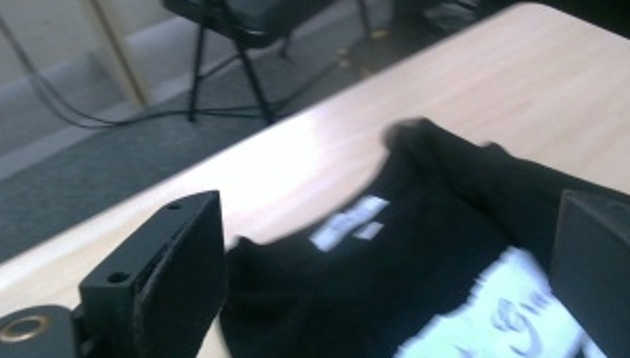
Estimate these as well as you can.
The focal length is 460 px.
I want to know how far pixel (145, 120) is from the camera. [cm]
141.7 cm.
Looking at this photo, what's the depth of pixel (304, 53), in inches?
61.7 in.
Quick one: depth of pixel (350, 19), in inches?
66.5 in.
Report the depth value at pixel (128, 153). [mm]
1321 mm.
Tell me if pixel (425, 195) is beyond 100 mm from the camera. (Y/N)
Y.
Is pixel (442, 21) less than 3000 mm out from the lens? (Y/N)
Y.
